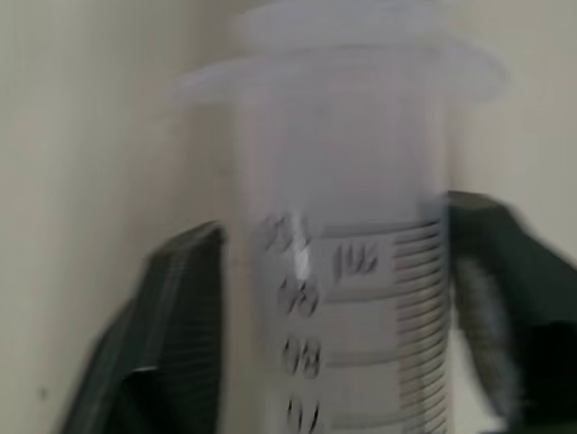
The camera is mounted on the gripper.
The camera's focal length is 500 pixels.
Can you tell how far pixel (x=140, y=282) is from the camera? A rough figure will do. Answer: 76 mm.
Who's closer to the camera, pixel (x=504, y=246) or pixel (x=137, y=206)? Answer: Pixel (x=504, y=246).
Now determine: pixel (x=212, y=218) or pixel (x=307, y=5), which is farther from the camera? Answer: Pixel (x=212, y=218).
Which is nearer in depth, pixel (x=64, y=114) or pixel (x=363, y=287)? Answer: Pixel (x=363, y=287).
